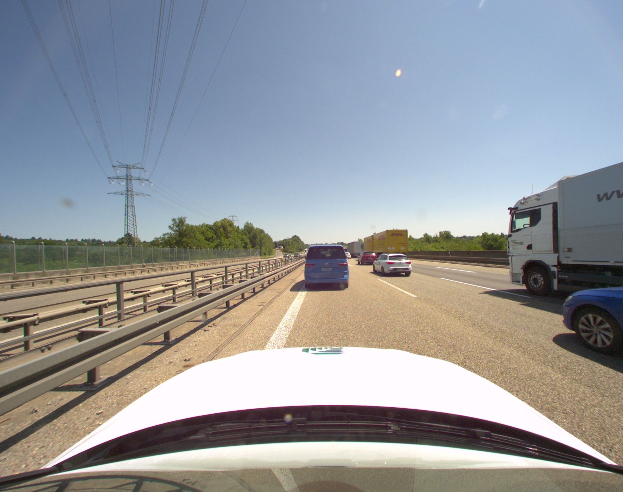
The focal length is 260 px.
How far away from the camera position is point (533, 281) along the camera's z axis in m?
8.58

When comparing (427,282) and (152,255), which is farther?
(152,255)

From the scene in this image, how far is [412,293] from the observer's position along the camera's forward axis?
9011 millimetres

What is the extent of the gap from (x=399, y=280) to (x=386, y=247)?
17.0 metres

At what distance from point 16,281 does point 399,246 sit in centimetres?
3389

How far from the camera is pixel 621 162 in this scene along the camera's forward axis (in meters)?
5.95

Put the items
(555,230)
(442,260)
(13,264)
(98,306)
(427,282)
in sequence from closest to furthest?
1. (98,306)
2. (555,230)
3. (427,282)
4. (13,264)
5. (442,260)

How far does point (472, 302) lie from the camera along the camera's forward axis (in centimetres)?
729

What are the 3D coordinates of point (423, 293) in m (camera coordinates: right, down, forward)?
(4.10, 1.69, 9.12)

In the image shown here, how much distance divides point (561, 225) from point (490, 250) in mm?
19922

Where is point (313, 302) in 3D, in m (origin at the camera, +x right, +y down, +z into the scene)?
(0.08, 1.70, 7.79)

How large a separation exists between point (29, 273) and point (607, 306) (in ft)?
108

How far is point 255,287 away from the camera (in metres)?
9.70

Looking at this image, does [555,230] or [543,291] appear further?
[543,291]

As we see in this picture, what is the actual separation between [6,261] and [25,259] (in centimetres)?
113

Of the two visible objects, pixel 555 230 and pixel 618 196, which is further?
pixel 555 230

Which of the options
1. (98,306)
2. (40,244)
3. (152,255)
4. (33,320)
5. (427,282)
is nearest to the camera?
(33,320)

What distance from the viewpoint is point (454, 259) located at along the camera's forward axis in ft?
104

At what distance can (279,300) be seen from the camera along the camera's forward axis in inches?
326

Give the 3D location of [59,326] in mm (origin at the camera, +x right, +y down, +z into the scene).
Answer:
(-6221, 1970, 6508)

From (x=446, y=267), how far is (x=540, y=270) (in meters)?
13.8

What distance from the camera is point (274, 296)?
866cm

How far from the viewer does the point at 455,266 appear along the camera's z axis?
23.2 metres
